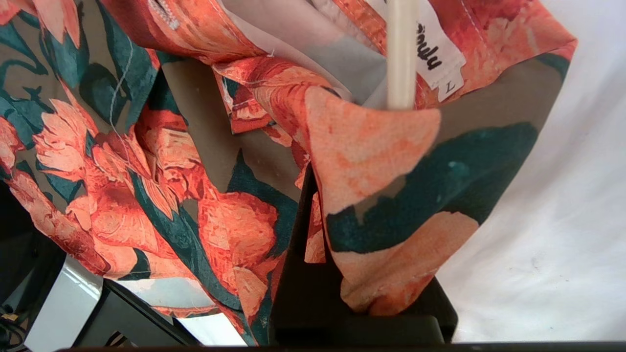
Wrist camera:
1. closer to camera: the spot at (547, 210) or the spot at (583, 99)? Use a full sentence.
For the spot at (547, 210) versus the spot at (583, 99), closer to the camera is the spot at (583, 99).
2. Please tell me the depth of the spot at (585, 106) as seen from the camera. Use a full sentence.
From the viewpoint of this photo, the spot at (585, 106) is 0.111 meters away.
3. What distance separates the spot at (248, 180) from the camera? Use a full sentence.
Judging by eye, the spot at (248, 180) is 0.138 meters from the camera.
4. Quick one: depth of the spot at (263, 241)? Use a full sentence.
Along the camera's viewing axis, the spot at (263, 241) is 0.142 meters out.
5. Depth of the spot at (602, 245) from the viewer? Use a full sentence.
From the viewpoint of this photo, the spot at (602, 245) is 0.130 meters away.
